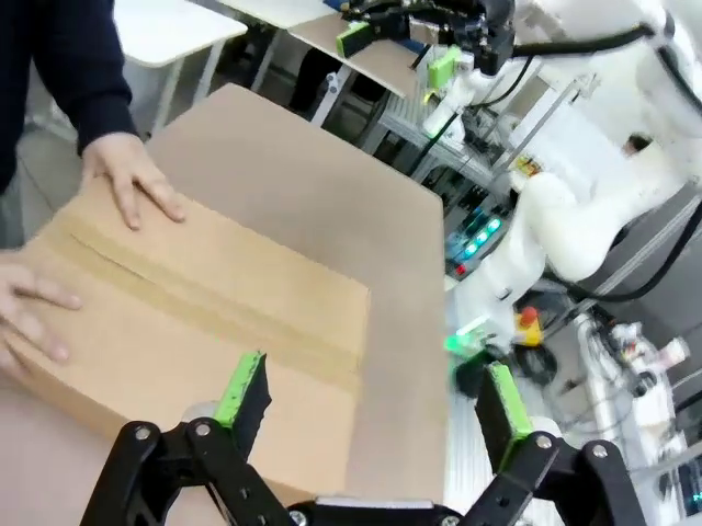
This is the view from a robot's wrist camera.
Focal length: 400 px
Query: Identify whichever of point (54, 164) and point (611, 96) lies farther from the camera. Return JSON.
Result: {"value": "point (611, 96)"}
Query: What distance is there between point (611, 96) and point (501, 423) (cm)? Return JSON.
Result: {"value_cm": 309.9}
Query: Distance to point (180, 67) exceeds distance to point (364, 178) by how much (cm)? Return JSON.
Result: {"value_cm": 17.3}
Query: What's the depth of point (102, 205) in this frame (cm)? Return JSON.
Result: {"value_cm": 36.0}
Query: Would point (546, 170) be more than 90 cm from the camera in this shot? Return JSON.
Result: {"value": true}
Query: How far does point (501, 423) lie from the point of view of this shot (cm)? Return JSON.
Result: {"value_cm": 10.7}
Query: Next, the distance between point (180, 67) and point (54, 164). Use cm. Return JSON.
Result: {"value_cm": 98.0}
